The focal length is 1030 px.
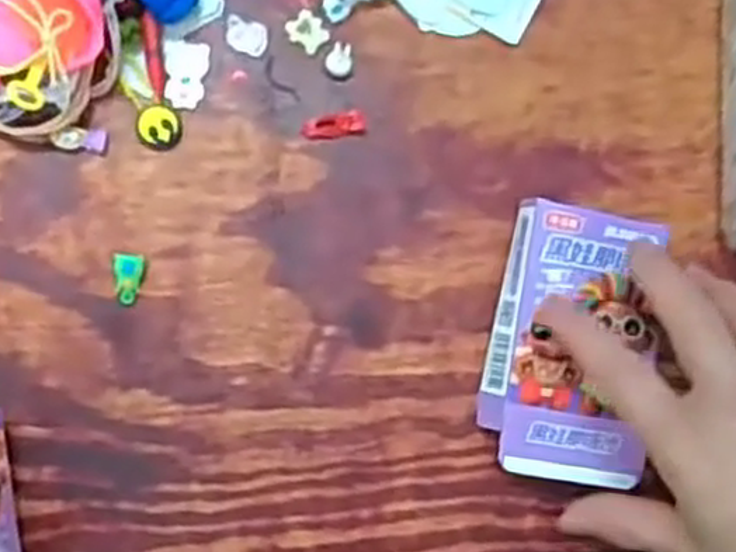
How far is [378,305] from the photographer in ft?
1.56

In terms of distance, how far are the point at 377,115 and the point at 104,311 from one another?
0.15 m

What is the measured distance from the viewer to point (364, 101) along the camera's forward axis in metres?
0.49

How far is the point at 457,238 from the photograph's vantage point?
1.581 ft

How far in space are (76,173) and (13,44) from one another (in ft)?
0.20

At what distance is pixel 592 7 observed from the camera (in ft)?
1.66

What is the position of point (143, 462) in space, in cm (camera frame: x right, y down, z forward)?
(-9.9, 8.4, 45.5)

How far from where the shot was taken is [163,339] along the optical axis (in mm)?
465

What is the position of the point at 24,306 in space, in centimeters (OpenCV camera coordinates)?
(-15.2, 1.5, 46.1)

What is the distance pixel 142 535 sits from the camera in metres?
0.45

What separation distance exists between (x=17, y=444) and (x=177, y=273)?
0.10 metres

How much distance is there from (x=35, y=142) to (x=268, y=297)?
0.12 m

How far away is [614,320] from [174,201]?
0.21 meters

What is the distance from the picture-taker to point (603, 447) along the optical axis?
445 mm

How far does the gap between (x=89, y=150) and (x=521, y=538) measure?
10.39 inches

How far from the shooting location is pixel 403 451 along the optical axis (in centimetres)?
46.5

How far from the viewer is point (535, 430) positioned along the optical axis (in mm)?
449

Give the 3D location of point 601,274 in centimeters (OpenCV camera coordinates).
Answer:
(10.5, 0.0, 45.5)
